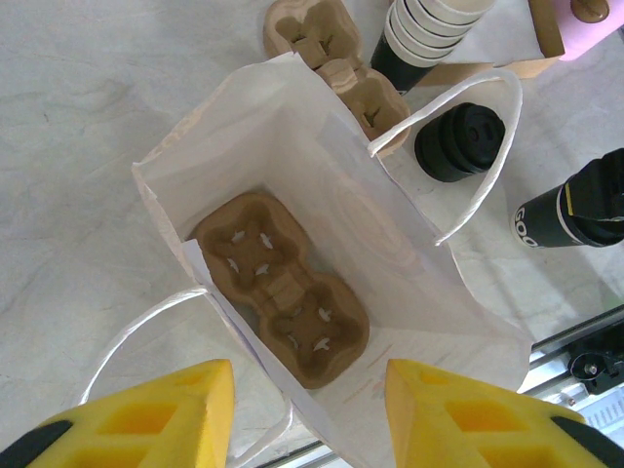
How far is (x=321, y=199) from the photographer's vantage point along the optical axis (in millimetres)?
330

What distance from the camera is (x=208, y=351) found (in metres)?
0.42

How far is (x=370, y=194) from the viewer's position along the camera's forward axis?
10.07 inches

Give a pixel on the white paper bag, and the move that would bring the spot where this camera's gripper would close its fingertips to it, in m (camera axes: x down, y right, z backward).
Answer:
[321,146], offset (-0.096, 0.009, -0.170)

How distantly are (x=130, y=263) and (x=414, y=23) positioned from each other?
1.299 ft

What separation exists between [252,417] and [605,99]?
712 mm

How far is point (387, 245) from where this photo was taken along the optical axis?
0.949 ft

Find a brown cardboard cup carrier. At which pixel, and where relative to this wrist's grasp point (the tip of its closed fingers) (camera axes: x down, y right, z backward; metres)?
[283,288], offset (0.021, -0.026, -0.316)

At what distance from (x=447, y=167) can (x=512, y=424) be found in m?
0.46

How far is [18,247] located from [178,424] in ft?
1.47

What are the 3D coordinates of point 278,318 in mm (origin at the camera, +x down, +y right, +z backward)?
(91, -31, -420)

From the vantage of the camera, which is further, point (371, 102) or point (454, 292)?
point (371, 102)

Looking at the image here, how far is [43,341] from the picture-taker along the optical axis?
0.39 meters

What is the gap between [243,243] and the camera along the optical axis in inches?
17.70

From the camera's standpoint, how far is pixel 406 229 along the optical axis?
251mm

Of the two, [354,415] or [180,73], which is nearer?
[354,415]

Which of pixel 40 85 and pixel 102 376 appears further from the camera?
pixel 40 85

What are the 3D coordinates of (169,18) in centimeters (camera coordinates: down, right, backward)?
(-28.1, -17.7, -49.0)

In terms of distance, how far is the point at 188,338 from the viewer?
0.42 m
